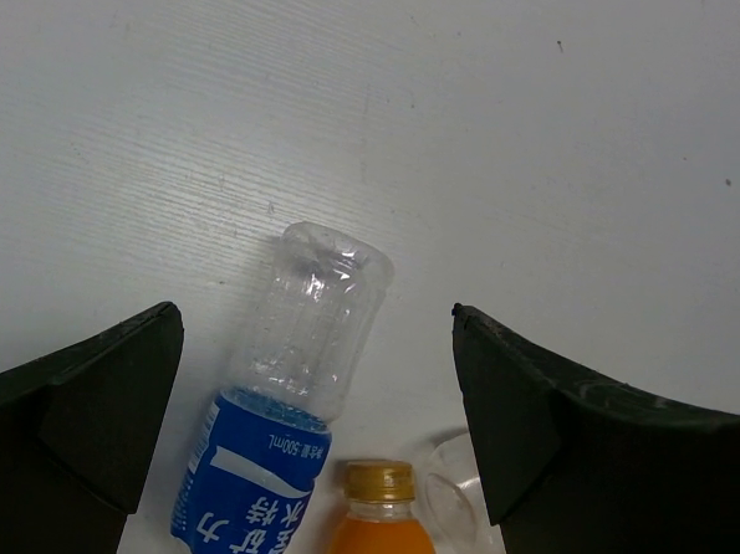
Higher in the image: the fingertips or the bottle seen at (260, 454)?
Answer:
the fingertips
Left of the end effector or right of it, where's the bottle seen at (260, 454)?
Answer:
left
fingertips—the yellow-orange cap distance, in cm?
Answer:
15.9 cm
